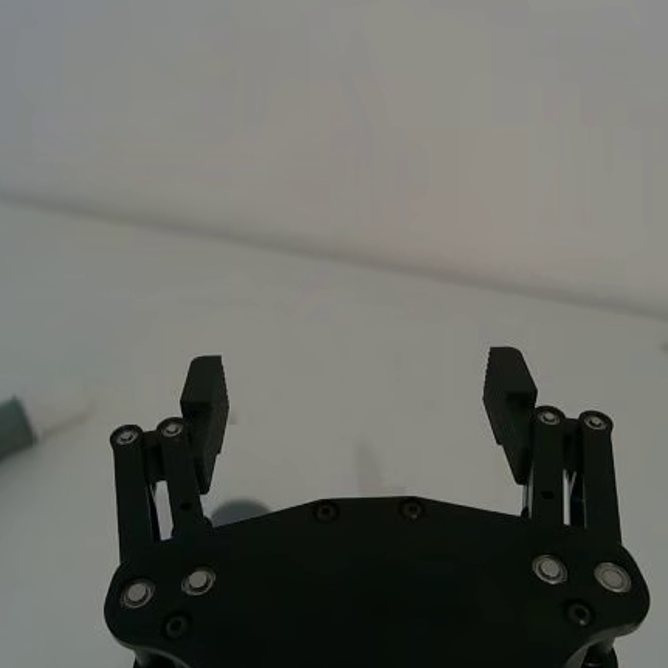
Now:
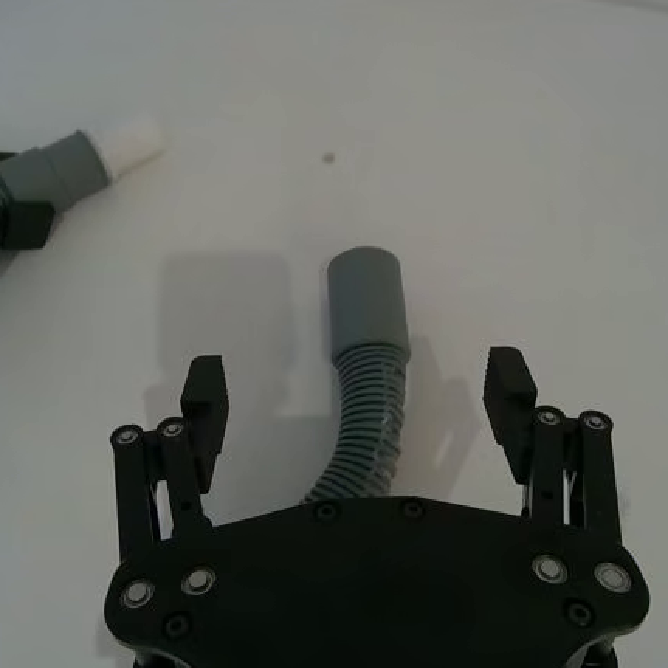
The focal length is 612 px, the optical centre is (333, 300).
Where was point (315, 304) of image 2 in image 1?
hidden
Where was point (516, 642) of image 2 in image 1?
on the gripper
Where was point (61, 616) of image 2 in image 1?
out of view
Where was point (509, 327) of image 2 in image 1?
hidden
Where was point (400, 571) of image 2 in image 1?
on the gripper
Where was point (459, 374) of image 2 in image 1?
hidden
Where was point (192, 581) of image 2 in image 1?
on the gripper
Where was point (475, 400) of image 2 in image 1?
hidden
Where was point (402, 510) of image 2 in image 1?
on the gripper
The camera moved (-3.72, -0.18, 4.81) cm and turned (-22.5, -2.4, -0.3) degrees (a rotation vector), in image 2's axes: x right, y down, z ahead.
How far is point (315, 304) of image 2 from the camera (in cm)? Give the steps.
Match in image 1: hidden, so can't triangulate
Depth ~ 21.7 cm
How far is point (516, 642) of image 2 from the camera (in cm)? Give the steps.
Match in image 1: it moves with the camera, so can't triangulate
Depth ~ 9.2 cm
